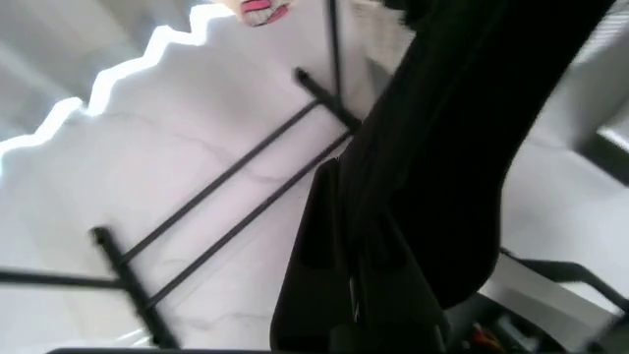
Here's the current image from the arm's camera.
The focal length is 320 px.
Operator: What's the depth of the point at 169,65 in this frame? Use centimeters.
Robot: 106.3
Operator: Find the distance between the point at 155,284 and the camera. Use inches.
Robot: 32.1
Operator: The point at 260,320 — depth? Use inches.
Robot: 30.0
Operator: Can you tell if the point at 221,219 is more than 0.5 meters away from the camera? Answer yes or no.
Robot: Yes
